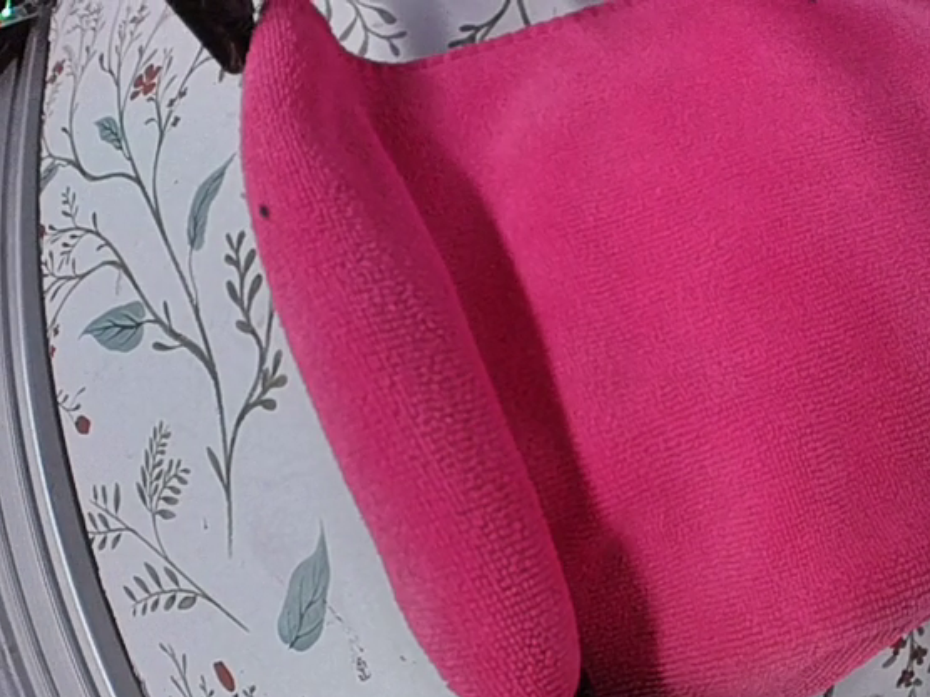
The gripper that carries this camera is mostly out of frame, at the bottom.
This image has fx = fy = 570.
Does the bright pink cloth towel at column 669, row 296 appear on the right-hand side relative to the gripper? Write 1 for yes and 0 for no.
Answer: 1
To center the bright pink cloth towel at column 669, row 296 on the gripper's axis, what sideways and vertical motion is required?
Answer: 2 cm to the right / 6 cm up.
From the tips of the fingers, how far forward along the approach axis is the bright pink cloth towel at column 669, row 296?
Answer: ~3 cm.
